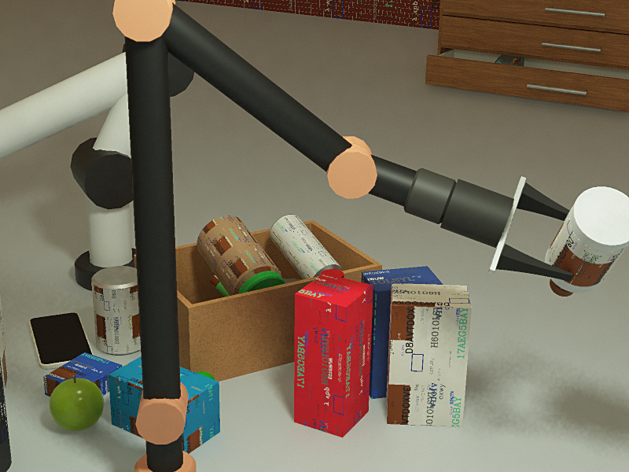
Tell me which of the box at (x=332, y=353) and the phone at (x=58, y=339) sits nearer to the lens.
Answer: the box
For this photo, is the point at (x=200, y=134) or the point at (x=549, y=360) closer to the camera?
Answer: the point at (x=549, y=360)
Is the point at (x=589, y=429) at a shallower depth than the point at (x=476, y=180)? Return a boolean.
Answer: true
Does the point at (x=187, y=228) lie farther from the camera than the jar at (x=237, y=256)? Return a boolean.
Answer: true
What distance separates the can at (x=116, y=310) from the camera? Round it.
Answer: 1.5 meters
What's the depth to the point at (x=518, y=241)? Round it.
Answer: 1.9 meters
